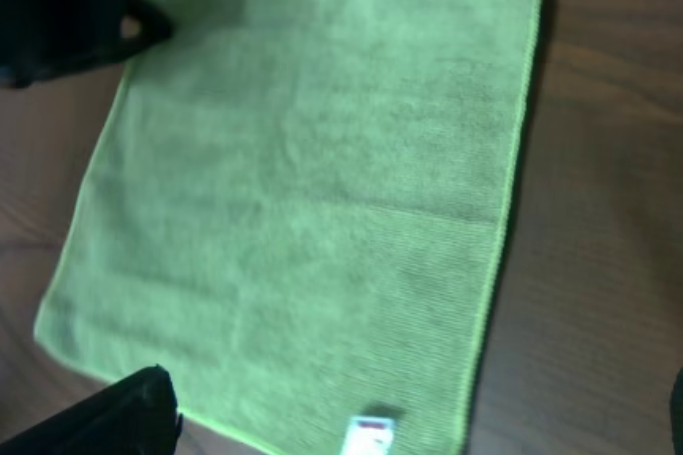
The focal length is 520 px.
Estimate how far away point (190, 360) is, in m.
0.308
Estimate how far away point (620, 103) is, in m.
0.258
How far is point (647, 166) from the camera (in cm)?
24.7
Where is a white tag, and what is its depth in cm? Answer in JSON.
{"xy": [369, 432], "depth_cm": 26.2}
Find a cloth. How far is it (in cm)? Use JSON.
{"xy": [279, 263], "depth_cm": 30.3}
